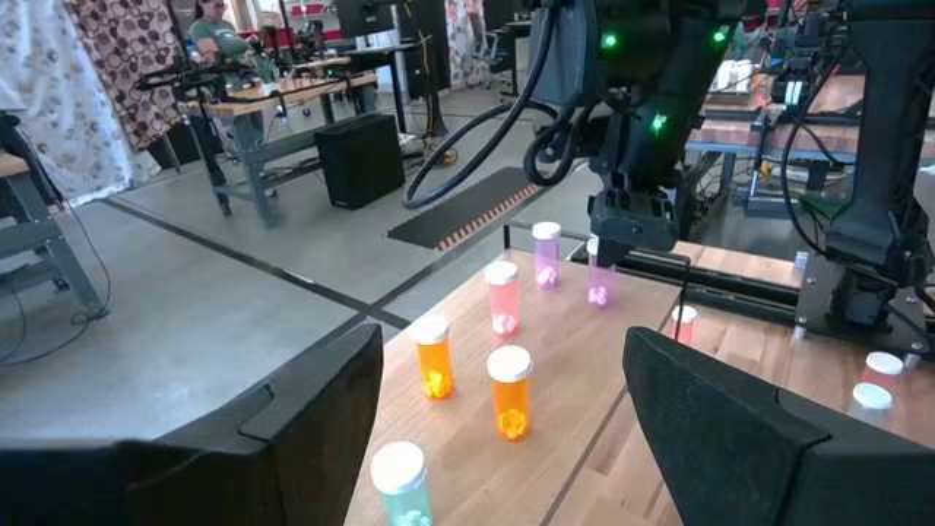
Starting at the camera, which would the arm touch after the shorter straight move, the pink bottle at pixel column 501, row 272 or the white cap at pixel column 398, row 465?
the white cap
In a top-to-bottom list of what's in the photo, would the white cap at pixel column 398, row 465 be placed after the orange bottle at pixel column 430, row 329?
yes
If you slide a card upward over the picture from the bottom, which of the pink bottle at pixel column 501, row 272 or the white cap at pixel column 398, row 465 disappears later?
the pink bottle
